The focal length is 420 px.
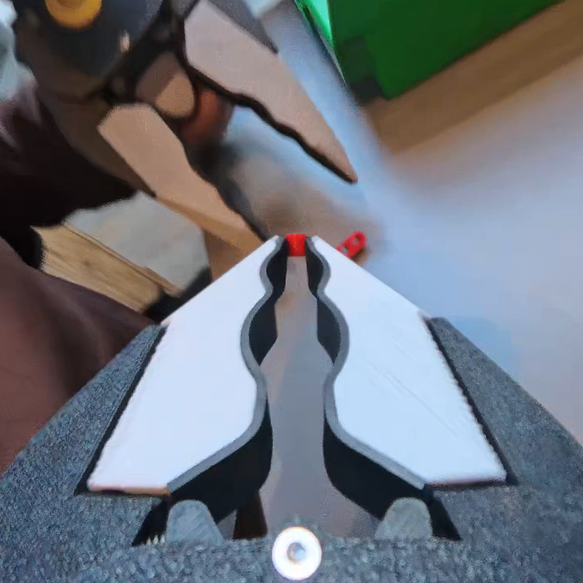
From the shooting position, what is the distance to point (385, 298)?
0.342ft

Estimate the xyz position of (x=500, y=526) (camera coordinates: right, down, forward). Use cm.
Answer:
(2.9, 3.3, 5.8)

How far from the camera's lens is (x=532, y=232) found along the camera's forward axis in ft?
0.560

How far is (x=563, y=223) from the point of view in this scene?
0.166m

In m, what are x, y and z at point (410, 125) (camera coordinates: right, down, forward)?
(0.067, -0.091, 0.226)

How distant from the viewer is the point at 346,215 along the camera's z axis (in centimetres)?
22.0

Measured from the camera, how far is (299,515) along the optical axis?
0.545 feet

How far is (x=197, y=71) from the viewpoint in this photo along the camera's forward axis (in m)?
0.184

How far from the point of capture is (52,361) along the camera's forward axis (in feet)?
0.738

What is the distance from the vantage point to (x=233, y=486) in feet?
0.231

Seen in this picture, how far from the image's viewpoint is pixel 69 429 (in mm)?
73

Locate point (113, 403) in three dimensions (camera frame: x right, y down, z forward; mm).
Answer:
(-32, 20, 77)
